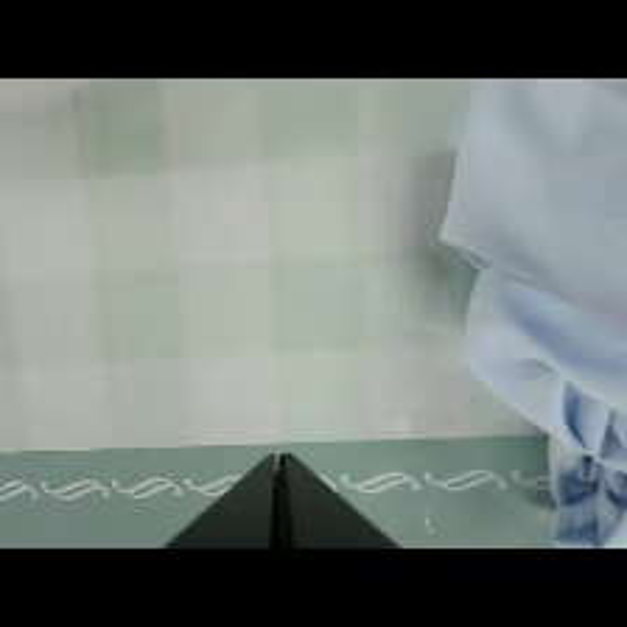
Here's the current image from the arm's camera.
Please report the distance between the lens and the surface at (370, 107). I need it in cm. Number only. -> 26
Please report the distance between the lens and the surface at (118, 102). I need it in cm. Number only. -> 28
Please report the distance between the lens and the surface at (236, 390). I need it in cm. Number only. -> 29
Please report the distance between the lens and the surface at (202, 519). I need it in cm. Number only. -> 14
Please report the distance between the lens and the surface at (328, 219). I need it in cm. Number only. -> 27
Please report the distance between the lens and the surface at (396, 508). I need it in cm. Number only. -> 29
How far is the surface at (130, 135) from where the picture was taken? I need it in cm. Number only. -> 28
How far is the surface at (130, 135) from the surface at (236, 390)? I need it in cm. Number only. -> 12
